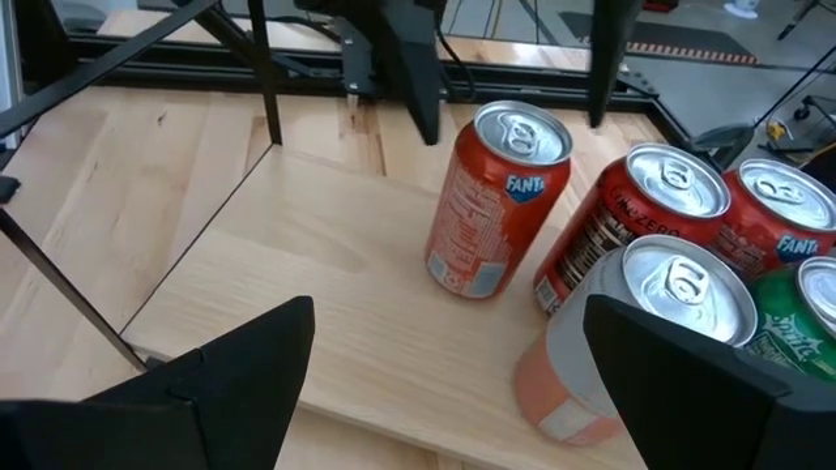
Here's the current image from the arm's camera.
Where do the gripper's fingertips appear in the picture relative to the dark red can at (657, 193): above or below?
below
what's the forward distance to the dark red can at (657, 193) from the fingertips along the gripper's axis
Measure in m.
0.109
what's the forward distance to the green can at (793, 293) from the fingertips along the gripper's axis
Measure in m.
0.068
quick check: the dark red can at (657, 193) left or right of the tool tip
right
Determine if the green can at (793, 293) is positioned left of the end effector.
no
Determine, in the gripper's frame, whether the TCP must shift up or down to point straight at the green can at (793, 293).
down
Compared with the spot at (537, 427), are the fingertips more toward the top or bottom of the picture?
top
